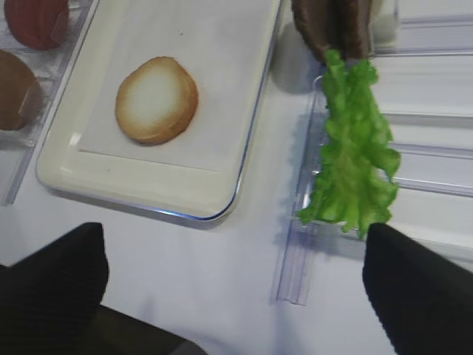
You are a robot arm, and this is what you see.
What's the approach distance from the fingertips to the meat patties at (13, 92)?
Roughly 33.6 centimeters.
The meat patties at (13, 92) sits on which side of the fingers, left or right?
Looks like left.
